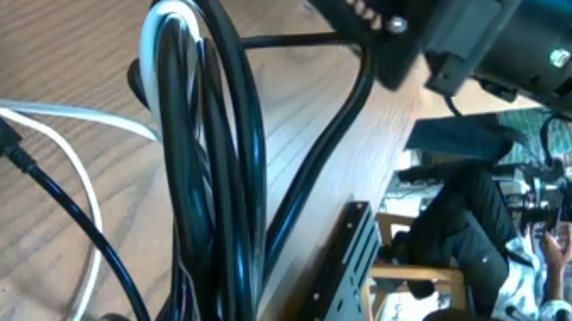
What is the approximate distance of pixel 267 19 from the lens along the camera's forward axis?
1.528 feet

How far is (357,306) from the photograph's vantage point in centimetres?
54.6

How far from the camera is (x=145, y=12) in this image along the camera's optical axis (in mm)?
323

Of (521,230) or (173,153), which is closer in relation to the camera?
(173,153)

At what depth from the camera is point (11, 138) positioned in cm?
22.0

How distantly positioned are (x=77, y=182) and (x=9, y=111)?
0.051 meters

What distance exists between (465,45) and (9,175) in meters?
0.200

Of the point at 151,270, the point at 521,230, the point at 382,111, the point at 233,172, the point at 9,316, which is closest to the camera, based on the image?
the point at 233,172

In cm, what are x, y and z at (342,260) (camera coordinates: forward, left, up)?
(54.1, -5.2, -9.7)

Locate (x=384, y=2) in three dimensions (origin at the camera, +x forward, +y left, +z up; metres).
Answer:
(0.216, -0.037, 0.061)

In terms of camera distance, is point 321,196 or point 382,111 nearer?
point 321,196

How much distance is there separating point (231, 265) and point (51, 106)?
8.17 inches

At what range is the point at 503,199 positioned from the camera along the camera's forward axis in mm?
2208

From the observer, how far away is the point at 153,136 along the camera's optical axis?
0.326m

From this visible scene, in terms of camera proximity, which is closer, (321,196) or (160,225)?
(160,225)

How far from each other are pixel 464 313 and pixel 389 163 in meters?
0.368

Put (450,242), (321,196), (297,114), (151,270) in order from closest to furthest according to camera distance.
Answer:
(151,270), (297,114), (321,196), (450,242)

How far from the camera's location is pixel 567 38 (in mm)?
243

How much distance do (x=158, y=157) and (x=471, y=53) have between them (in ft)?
0.619

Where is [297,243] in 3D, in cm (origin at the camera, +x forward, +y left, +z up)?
(50.0, -0.9, -7.5)

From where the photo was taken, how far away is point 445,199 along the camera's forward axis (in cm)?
212.7

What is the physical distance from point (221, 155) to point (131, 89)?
0.781ft

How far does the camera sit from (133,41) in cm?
31.3
